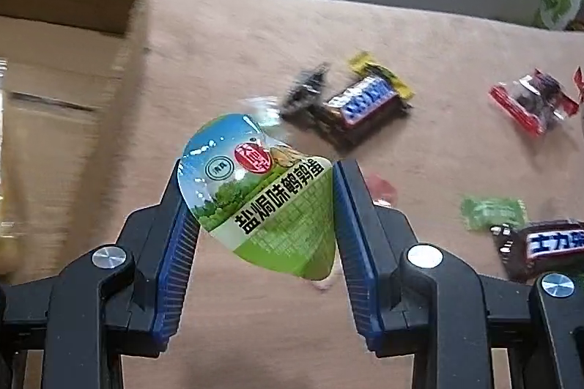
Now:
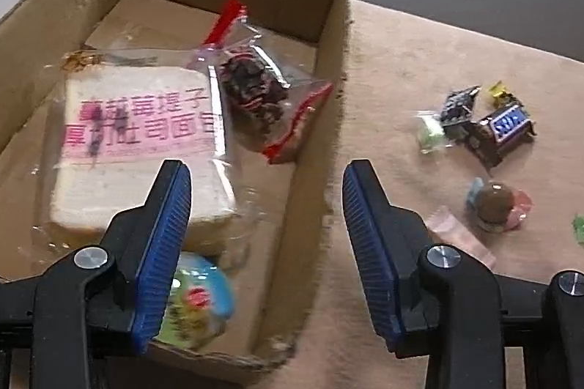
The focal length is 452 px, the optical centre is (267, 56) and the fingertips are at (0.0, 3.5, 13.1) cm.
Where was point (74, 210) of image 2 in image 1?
out of view
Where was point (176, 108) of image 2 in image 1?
out of view
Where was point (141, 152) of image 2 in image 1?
out of view
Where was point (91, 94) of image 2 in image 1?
out of view
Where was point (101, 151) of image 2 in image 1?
out of view
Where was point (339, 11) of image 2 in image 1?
[137, 1]
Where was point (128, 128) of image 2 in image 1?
out of view
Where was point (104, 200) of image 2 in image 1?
out of view
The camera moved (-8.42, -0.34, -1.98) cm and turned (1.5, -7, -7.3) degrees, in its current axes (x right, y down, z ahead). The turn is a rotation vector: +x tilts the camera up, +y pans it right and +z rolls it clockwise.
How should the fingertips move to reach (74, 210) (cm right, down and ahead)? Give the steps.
Match in image 1: out of view, so can't triangulate
Estimated depth: about 16.2 cm
Right of the camera: about -7.8 cm
Down from the camera: about 6.2 cm
Offset = (right, down, depth) - fingertips = (-7.8, 6.2, 16.2) - (0.0, 3.5, 13.1) = (-7.8, 2.7, 3.1) cm
Would closing now pinch that exact spot? no
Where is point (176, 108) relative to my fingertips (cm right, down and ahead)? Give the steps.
Match in image 1: out of view, so can't triangulate
Estimated depth: about 20.9 cm
Right of the camera = (x - centre x) * depth / focal length = (176 - 267) * 20.9 / 452 = -4.2 cm
Down from the camera = (y - centre y) * depth / focal length = (108 - 56) * 20.9 / 452 = 2.4 cm
Offset = (right, down, depth) - fingertips = (-4.2, 2.4, 20.9) - (0.0, 3.5, 13.1) = (-4.2, -1.1, 7.8) cm
Would closing now pinch that exact spot? no
